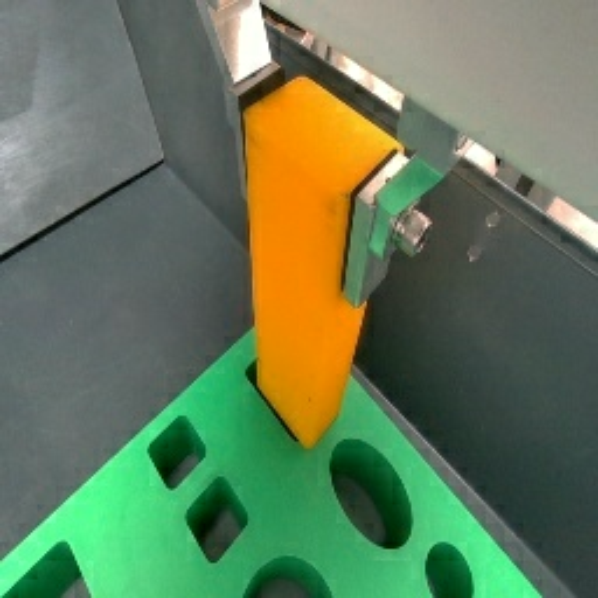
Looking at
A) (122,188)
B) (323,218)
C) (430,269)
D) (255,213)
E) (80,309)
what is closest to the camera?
(323,218)

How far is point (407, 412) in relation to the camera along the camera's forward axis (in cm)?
29.6

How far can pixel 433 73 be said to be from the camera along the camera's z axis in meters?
0.070

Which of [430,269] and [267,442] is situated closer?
[267,442]

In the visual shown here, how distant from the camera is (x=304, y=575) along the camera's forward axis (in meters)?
0.209

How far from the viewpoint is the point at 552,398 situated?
227mm

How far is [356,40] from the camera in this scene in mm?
79

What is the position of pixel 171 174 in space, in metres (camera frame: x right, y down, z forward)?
(-0.138, -0.107, 0.415)

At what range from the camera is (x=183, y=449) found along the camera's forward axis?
253 millimetres

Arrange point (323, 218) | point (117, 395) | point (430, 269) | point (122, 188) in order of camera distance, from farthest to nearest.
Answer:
point (122, 188), point (117, 395), point (430, 269), point (323, 218)

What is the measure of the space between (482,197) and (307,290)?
0.462 ft

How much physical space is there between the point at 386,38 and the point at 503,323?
206mm

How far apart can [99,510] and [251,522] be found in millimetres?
84

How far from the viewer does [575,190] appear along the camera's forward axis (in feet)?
0.206

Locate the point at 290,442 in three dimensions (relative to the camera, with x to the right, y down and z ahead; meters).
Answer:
(-0.001, 0.068, 0.228)

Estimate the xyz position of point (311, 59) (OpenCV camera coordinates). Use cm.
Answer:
(1.5, -13.6, 27.5)

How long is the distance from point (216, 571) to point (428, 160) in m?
0.182

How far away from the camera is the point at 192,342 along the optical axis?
0.313 meters

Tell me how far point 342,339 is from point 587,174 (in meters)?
0.119

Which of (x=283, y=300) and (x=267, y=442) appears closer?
(x=283, y=300)

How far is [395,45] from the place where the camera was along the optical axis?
0.073m

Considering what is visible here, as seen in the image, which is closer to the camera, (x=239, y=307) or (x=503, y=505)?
(x=503, y=505)

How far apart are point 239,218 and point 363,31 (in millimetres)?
296
